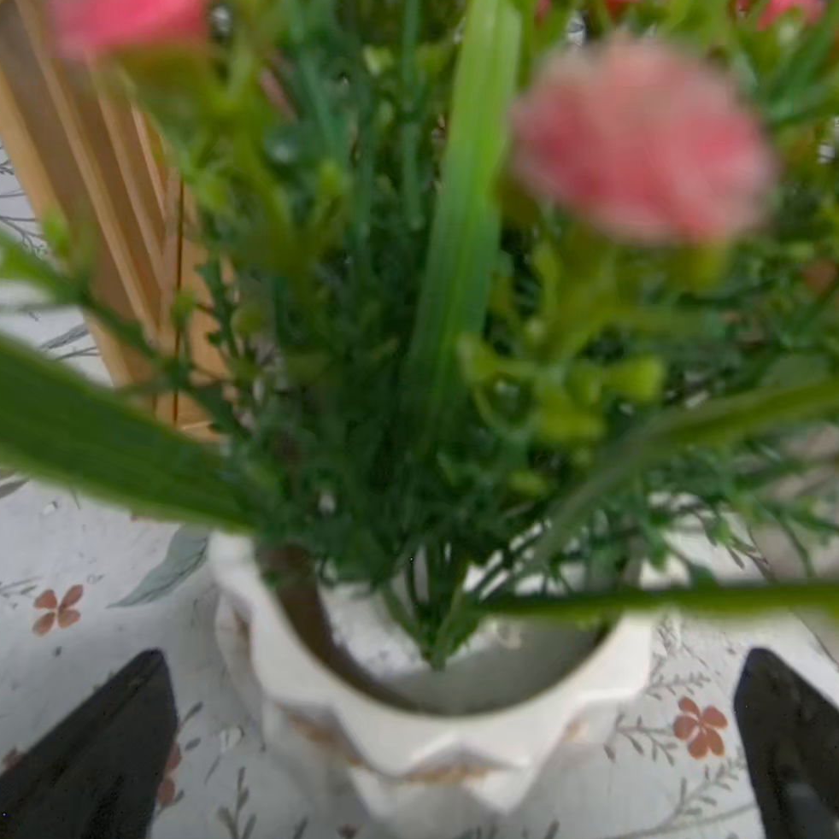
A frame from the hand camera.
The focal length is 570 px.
Measure the sideways offset of the ribbed white pot at (437, 773) from the jaws. In centimetres, please. Reply in plain English.
Looks like 0.2 cm left.

